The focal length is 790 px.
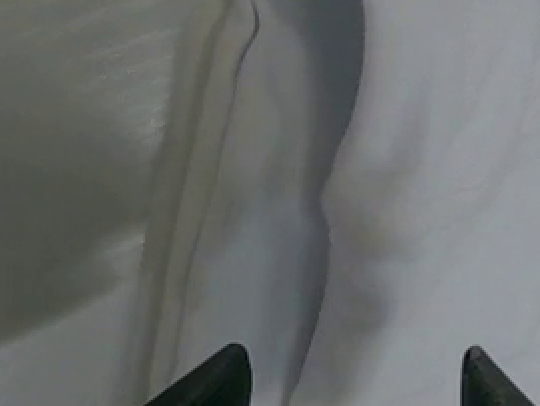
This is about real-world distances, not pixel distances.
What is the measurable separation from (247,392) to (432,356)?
0.278ft

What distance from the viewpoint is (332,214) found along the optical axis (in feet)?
0.55

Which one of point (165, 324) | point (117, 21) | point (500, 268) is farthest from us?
point (500, 268)

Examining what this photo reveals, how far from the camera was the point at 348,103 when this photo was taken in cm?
17.8

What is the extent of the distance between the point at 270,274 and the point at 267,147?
1.19 inches

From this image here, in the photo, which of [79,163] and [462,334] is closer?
[79,163]

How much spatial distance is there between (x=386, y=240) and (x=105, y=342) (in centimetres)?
6.1

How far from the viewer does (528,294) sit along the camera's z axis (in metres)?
0.23

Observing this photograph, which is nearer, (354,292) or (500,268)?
(354,292)

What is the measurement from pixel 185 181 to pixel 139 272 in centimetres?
2.0

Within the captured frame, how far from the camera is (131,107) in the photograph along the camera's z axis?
151 mm

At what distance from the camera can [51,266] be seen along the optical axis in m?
0.15

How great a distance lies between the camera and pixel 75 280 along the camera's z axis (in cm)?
15.5

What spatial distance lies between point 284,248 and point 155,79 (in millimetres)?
50

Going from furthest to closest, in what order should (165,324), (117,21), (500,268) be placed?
(500,268)
(165,324)
(117,21)

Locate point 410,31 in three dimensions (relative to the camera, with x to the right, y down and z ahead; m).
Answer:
(0.026, -0.031, 0.146)

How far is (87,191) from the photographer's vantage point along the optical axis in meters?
0.15

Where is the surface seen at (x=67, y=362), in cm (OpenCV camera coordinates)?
(-3.9, 3.2, 15.9)

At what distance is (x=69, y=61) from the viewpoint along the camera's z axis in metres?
0.14

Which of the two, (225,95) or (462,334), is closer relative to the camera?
(225,95)

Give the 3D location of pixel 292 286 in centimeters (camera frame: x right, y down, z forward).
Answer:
(0.5, 2.0, 18.6)

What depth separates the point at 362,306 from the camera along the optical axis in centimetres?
17.9

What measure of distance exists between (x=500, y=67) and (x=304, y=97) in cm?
4.2
